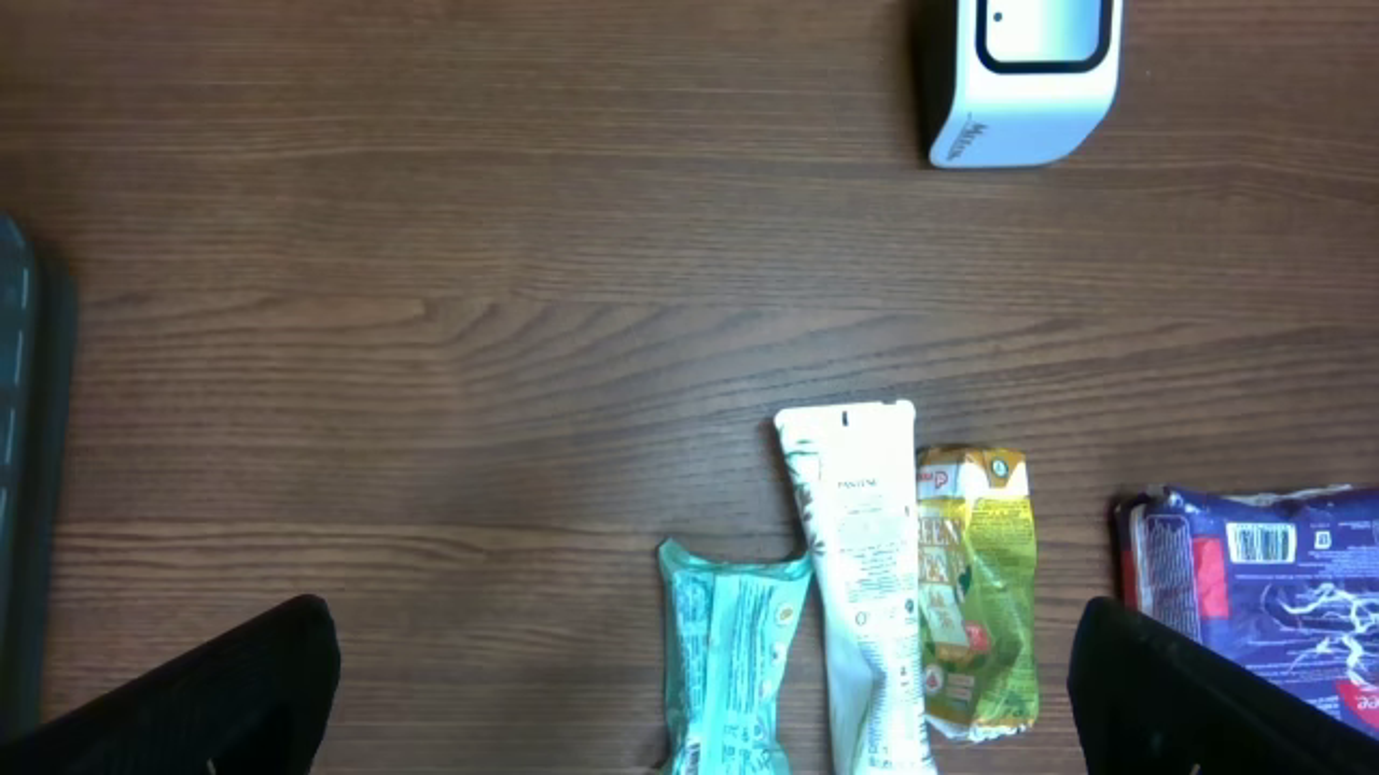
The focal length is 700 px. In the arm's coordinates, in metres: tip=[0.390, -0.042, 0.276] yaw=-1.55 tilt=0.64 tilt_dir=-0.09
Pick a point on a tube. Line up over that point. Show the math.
Tube: at (845, 442)
Going straight down, the gripper lands at: (647, 546)
Gap right in the image ≈ 0.098 m
Gap up in the image ≈ 0.054 m
Image right, in the arm's axes = (cos(yaw), sin(yaw)) = (cos(-1.55), sin(-1.55)) = (0.021, -1.000)
Image up, in the arm's axes = (-sin(yaw), cos(yaw)) = (1.000, 0.021)
Move = gap right × image right + gap up × image up = 0.098 × (0.021, -1.000) + 0.054 × (1.000, 0.021) = (0.056, -0.097) m
New position = tip + move = (0.390, -0.042) + (0.056, -0.097) = (0.446, -0.139) m
Distance to move = √(0.056² + (-0.097)²) = 0.112 m
Lined up before moving (within 0.02 m)? 0.112 ≥ 0.02, so no
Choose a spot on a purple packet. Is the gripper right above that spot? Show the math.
Purple packet: at (1246, 569)
Going straight down, the gripper lands at: (647, 546)
Gap right in the image ≈ 0.288 m
Gap up in the image ≈ -0.008 m
Image right, in the arm's axes = (cos(yaw), sin(yaw)) = (cos(-1.55), sin(-1.55)) = (0.021, -1.000)
Image up, in the arm's axes = (-sin(yaw), cos(yaw)) = (1.000, 0.021)
Move = gap right × image right + gap up × image up = 0.288 × (0.021, -1.000) + (-0.008) × (1.000, 0.021) = (-0.002, -0.288) m
New position = tip + move = (0.390, -0.042) + (-0.002, -0.288) = (0.388, -0.330) m
Distance to move = √((-0.002)² + (-0.288)²) = 0.288 m
Lined up (within 0.02 m)? 0.288 ≥ 0.02, so no
